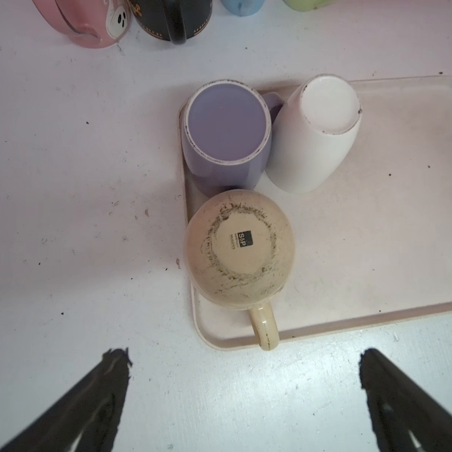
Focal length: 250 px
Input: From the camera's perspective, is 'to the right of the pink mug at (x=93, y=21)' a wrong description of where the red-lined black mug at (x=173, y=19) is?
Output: no
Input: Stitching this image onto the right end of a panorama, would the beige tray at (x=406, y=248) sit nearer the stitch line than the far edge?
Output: no
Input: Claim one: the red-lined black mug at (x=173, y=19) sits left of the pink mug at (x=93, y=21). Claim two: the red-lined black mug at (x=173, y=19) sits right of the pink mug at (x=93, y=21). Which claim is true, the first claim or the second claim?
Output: the second claim
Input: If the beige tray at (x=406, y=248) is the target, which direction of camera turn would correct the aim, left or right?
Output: right
